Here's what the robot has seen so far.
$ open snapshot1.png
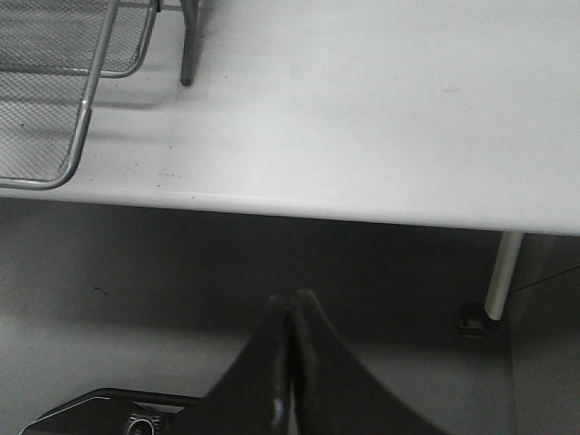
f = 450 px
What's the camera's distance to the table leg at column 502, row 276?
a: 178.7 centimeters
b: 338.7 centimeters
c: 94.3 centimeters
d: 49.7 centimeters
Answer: c
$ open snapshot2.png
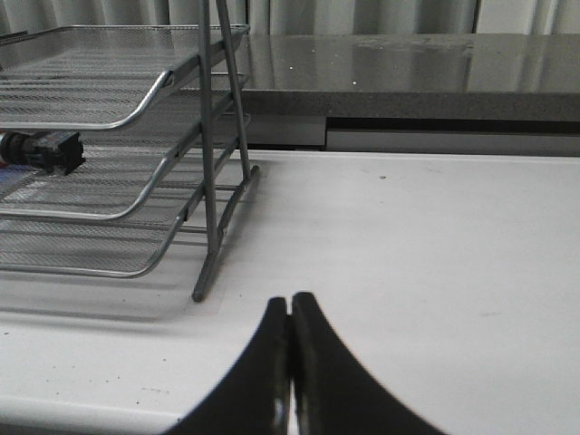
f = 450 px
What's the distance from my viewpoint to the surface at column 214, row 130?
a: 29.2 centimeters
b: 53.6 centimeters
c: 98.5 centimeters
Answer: b
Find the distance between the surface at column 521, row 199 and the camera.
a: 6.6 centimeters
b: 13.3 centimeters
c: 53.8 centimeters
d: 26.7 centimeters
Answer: c
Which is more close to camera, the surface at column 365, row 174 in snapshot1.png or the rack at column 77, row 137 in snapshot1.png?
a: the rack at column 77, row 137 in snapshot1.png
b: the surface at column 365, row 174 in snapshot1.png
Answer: a
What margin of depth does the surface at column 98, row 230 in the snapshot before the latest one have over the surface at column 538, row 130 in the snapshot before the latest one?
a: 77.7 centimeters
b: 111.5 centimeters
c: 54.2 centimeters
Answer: a
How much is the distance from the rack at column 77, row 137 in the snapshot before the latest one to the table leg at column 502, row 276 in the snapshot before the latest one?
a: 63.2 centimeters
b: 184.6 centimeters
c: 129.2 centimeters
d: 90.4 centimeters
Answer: d
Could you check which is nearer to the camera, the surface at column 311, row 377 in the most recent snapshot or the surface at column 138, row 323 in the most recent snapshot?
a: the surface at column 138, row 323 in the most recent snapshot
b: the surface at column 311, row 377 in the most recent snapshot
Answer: b
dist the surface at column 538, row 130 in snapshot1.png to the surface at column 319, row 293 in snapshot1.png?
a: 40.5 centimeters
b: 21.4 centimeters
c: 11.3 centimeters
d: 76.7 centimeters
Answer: d
